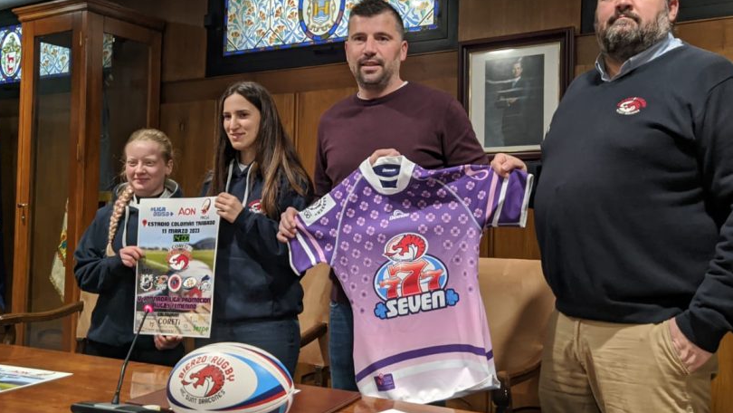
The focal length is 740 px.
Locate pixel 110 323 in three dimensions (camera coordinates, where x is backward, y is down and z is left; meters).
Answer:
(-2.40, 0.38, 0.83)

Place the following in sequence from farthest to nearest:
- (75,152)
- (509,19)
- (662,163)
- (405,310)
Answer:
(75,152) → (509,19) → (405,310) → (662,163)

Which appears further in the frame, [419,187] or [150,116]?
[150,116]

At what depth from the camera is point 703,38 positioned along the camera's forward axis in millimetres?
3421

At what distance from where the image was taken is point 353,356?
2.17 metres

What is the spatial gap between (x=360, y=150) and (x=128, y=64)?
3.26 meters

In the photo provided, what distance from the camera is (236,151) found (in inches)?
95.2

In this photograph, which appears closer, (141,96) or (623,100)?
(623,100)

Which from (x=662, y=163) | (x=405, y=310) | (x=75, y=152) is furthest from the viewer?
(x=75, y=152)

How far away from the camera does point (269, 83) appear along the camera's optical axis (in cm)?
468

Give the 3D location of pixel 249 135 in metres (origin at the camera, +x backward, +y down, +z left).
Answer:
(-2.32, -0.22, 0.37)

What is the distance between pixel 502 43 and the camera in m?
3.87

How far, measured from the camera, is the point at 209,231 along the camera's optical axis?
2210 mm

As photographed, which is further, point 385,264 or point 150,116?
point 150,116

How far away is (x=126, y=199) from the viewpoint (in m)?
2.48

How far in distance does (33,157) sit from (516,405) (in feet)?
11.8

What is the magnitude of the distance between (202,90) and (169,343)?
2930 millimetres

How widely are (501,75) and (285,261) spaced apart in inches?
82.9

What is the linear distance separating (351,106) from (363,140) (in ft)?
0.49

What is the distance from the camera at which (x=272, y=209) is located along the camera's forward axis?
2260 mm

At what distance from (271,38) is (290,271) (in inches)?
111

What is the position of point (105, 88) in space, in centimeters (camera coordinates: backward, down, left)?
(-484, -78, 172)

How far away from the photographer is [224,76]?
4874 millimetres
